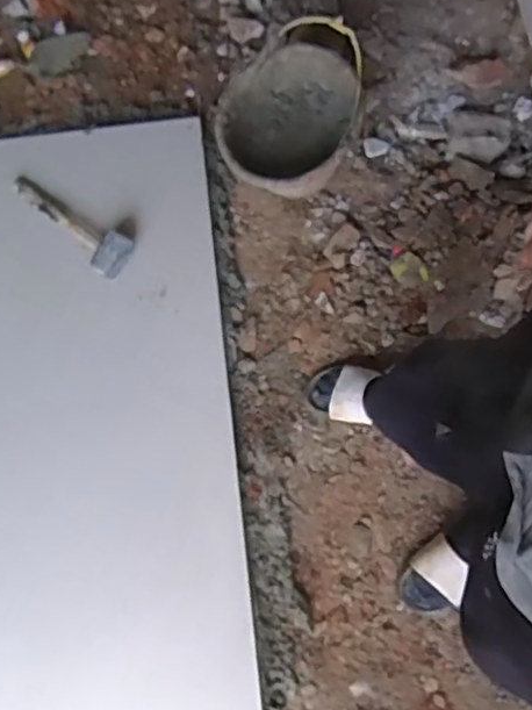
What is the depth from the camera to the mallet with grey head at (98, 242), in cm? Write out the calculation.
Opposite edges: (19, 176), (119, 274)
Actual size across the view ≈ 28.6 cm
Apparent size = sqrt((119 - 19)^2 + (274 - 176)^2) = 140 px
Focal length ≈ 660 px
Depth = focal length * actual size / apparent size = 660 * 28.6 / 140 = 134.8 cm
